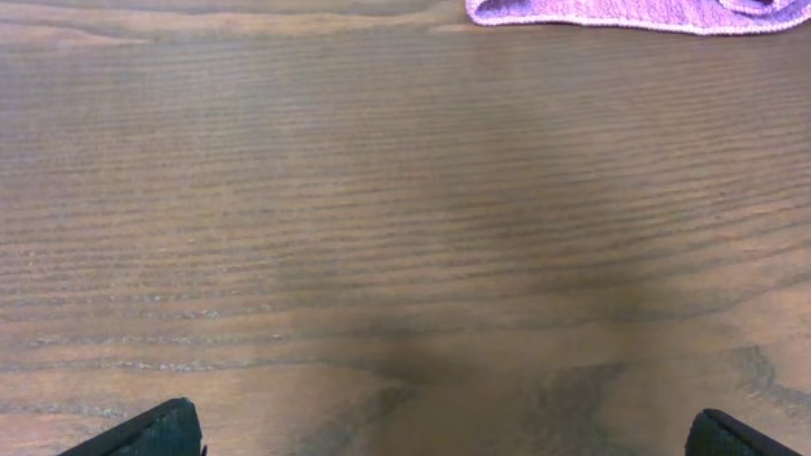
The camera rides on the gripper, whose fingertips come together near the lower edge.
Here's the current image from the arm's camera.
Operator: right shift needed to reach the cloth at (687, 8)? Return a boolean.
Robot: true
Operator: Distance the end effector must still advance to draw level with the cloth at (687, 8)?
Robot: Still 233 millimetres.
